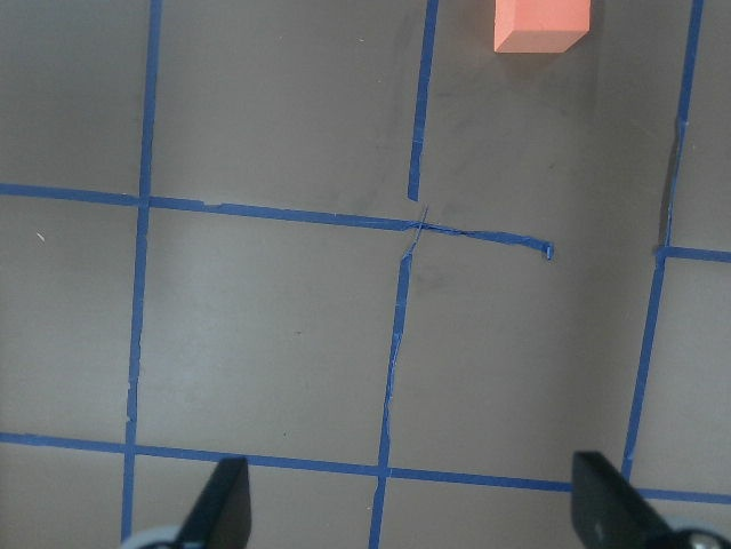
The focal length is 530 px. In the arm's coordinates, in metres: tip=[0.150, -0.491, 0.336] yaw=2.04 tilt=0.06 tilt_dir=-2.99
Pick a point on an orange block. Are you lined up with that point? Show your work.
Orange block: pixel (529, 25)
Going straight down, the gripper lands at: (377, 320)
Gap right in the picture ≈ 0.123 m
Gap up in the picture ≈ 0.239 m
Picture right, in the arm's axes = (cos(yaw), sin(yaw)) = (cos(2.04), sin(2.04)) = (-0.452, 0.892)
Picture up, in the arm's axes = (-sin(yaw), cos(yaw)) = (-0.892, -0.452)
Move = gap right × picture right + gap up × picture up = 0.123 × (-0.452, 0.892) + 0.239 × (-0.892, -0.452) = (-0.269, 0.002) m
Target = tip + move = (0.150, -0.491) + (-0.269, 0.002) = (-0.119, -0.489) m
Distance to move = √((-0.269)² + 0.002²) = 0.269 m
Lined up (within 0.02 m)? 0.269 ≥ 0.02, so no
